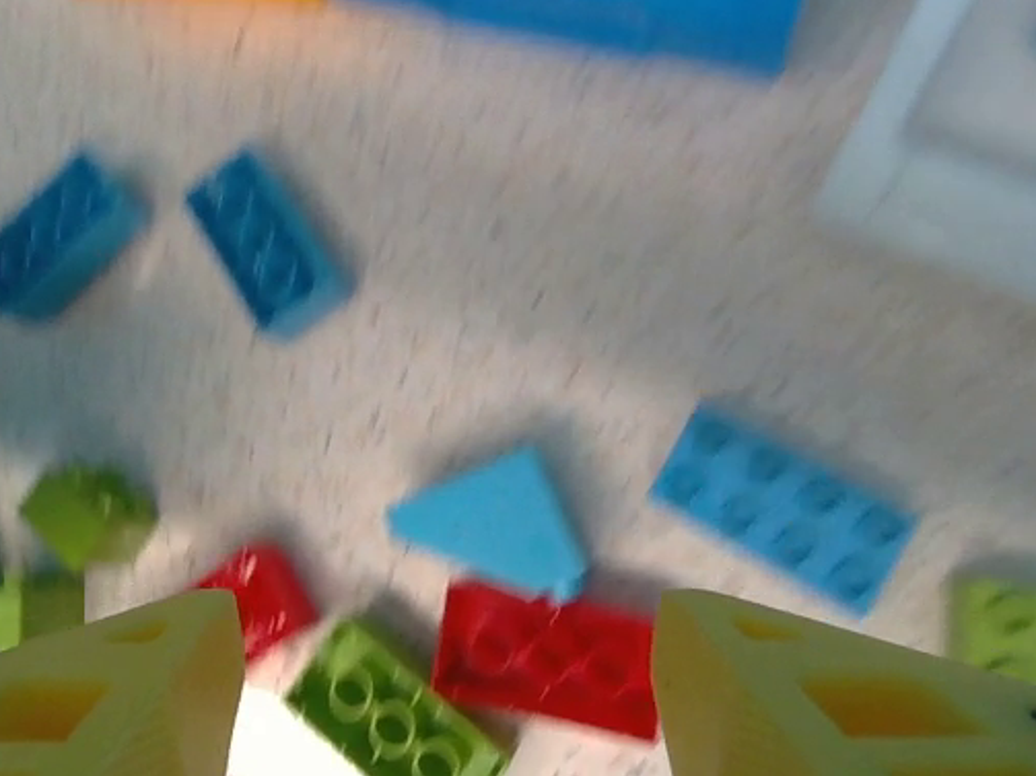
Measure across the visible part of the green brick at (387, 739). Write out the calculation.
Actual size ≈ 3.1 cm
Edges: (359, 770), (432, 692)
Apparent size = √((432 − 359)² + (770 − 692)²) = 107 px
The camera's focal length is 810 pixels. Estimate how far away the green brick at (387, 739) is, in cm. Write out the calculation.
Depth = focal length × actual size / apparent size = 810 × 3.1 / 107 = 23.5 cm
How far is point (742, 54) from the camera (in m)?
0.231
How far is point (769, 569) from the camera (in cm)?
23.5
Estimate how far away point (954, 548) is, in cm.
22.4
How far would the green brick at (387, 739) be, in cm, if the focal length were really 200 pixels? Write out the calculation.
Depth = focal length × actual size / apparent size = 200 × 3.1 / 107 = 5.8 cm
